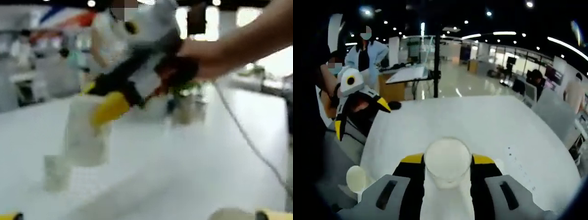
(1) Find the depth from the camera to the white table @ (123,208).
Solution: 35 centimeters
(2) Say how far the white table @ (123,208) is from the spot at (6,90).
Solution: 97 centimeters
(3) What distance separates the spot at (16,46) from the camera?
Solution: 343 centimeters
